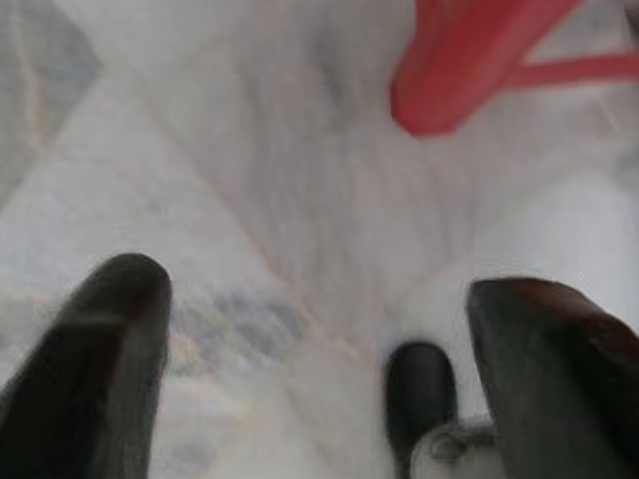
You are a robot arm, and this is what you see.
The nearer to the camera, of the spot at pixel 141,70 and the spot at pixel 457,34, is the spot at pixel 457,34.
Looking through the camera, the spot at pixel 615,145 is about 68.0 cm away.
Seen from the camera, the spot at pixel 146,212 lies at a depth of 64.9 cm.
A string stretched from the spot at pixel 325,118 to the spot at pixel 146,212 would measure 20.4 cm.
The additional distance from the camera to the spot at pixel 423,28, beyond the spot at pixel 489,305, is 46.6 cm.
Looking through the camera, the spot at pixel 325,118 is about 66.4 cm away.
